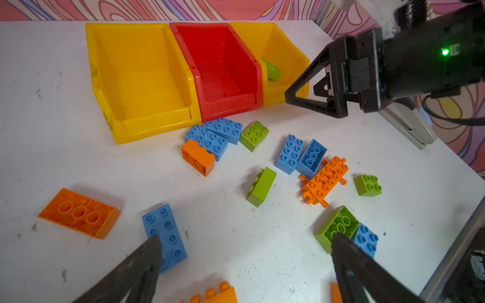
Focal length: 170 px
To move the view from the orange lego at x=73, y=210 over to the orange brick at x=196, y=155, should the frame pan right or left? right
If the robot pushed the orange lego at x=73, y=210 sideways toward the blue brick at x=159, y=221, would it push to the left or right, as seen by the camera? right
